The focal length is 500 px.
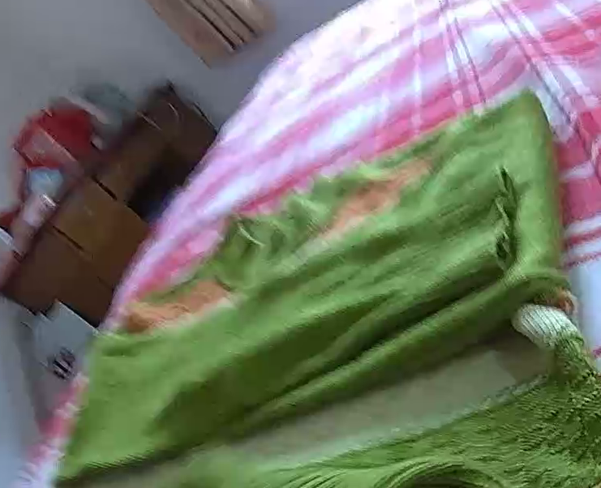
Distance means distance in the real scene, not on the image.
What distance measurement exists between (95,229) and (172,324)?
1.488 meters

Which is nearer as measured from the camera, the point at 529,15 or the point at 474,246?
the point at 474,246

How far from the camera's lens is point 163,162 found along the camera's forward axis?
2208mm

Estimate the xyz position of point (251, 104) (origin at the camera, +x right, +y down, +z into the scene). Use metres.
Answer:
(-0.105, -0.305, 1.044)

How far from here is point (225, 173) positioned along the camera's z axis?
664 millimetres

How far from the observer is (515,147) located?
225 mm

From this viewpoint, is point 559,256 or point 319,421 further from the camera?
point 319,421

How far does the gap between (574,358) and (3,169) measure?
2.518 metres

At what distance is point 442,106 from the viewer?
0.347m

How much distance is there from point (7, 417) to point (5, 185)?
107.8 cm

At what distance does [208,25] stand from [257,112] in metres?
1.429

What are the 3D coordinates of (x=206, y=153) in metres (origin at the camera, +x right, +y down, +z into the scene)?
(-0.446, -0.447, 2.347)

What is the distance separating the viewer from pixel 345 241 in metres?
0.260

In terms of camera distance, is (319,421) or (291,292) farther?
(291,292)

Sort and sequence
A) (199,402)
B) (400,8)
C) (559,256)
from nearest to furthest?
(559,256) < (199,402) < (400,8)

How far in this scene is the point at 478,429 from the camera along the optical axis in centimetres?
13.4

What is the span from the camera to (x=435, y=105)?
1.169ft

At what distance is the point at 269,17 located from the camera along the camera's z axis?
2.022m

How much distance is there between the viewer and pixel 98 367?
0.372 meters

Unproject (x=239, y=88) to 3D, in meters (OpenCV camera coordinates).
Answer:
(-0.295, -0.762, 2.325)

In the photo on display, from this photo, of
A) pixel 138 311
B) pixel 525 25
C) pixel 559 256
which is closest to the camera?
pixel 559 256

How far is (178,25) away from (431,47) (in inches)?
74.90

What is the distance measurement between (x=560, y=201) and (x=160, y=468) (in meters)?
0.237
